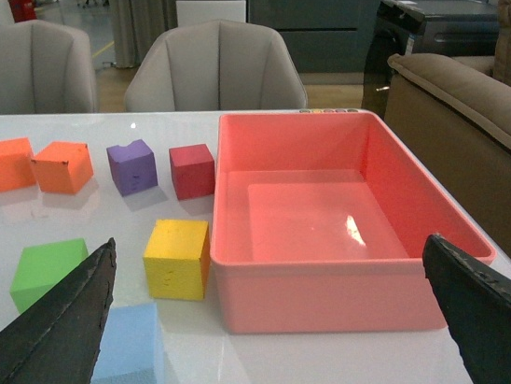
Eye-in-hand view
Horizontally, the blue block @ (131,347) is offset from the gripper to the left.
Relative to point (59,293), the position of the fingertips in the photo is higher.
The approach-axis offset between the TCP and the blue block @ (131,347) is 10.0 cm.
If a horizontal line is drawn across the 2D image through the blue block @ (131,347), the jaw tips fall above it.
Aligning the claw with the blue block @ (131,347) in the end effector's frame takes 8.0 cm left and 19.5 cm down.
